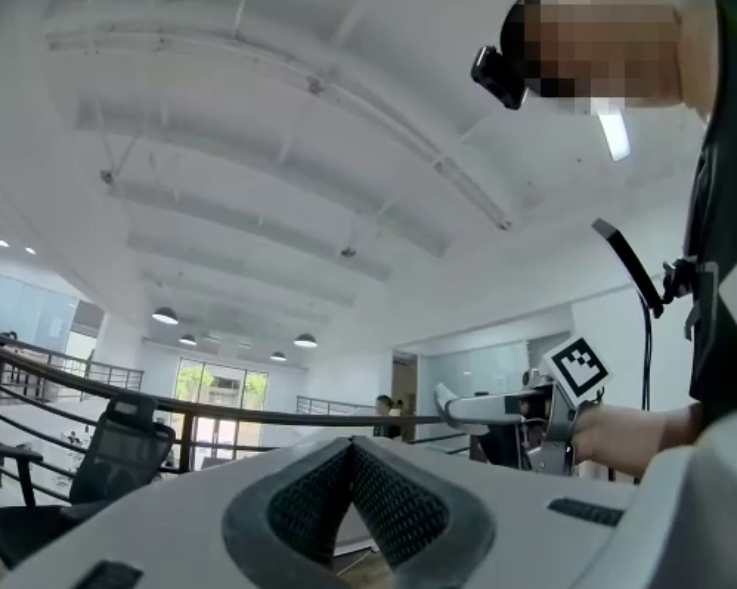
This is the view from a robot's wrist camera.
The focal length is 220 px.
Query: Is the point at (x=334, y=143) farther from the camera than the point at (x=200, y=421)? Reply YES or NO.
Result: NO.
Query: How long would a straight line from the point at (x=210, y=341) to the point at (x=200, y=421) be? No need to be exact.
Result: 3.6m.
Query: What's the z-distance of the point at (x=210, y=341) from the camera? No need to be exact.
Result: 6.5m.
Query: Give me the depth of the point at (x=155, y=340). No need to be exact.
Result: 5.6m.
